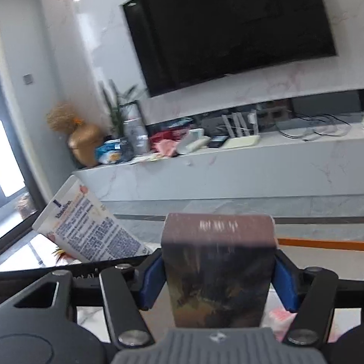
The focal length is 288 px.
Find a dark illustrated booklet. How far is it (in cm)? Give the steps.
Location: (219, 273)
Edges: (165, 270), (273, 272)
Span in pixels = √((273 - 165)² + (272 - 270)²) = 108 px
True span ≈ 4.7 cm
Depth = focal length × true span / span in pixels = 288 × 4.7 / 108 = 12.5 cm
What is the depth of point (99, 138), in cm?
218.2
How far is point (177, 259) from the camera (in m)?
0.12
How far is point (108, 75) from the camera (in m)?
2.00
